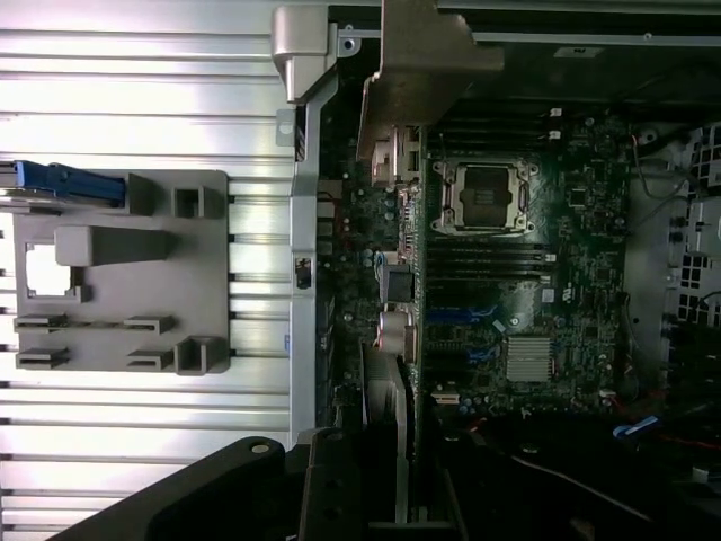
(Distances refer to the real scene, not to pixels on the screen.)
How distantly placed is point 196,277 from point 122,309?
0.085 metres

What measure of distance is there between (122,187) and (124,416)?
0.243 meters

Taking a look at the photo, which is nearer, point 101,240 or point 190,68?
point 101,240

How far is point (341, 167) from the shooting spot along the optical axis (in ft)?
1.406

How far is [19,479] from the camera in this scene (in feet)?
1.573

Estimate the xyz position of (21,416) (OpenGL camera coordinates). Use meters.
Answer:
(-0.364, -0.152, -0.474)

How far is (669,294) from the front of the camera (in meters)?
0.451

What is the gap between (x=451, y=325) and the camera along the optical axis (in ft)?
1.448

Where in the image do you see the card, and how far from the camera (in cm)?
(389,395), 13.2 cm

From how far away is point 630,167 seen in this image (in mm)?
429

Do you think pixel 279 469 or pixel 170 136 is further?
pixel 170 136

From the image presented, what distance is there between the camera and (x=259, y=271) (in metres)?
0.457

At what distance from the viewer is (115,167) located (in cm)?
45.0

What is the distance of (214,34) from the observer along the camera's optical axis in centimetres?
43.6

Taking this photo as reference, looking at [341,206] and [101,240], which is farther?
[341,206]

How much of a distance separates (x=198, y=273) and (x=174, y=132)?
5.69 inches

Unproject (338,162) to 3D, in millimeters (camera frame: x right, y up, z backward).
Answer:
(-20, 109, -428)

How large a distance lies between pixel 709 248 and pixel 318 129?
32.4 cm
